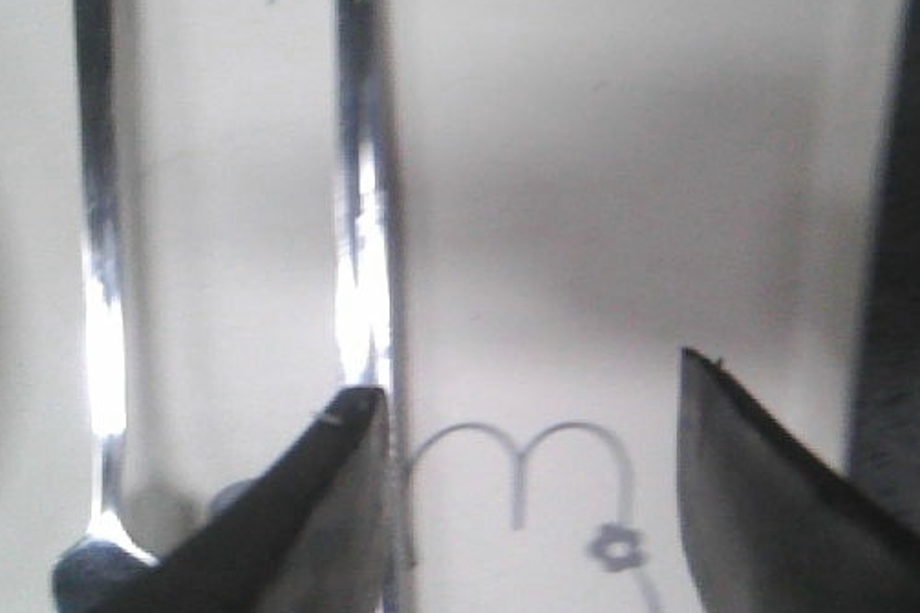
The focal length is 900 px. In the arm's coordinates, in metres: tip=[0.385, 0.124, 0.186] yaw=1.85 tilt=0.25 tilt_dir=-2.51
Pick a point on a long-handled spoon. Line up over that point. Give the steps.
Long-handled spoon: at (103, 560)
Going straight down, the gripper lands at: (571, 322)
Error right in the image ≈ -0.092 m
Error up in the image ≈ -0.043 m
Image right, in the arm's axes = (cos(yaw), sin(yaw)) = (cos(1.85), sin(1.85)) = (-0.276, 0.961)
Image up, in the arm's axes = (-sin(yaw), cos(yaw)) = (-0.961, -0.276)
Move = error right · image right + error up · image up = -0.092 · (-0.276, 0.961) + (-0.043) · (-0.961, -0.276) = (0.067, -0.077) m
Target = tip + move = (0.385, 0.124) + (0.067, -0.077) = (0.452, 0.047) m
Distance to move = √(0.067² + (-0.077)²) = 0.102 m
Lined up to begin with (within 0.02 m)? 0.102 ≥ 0.02, so no
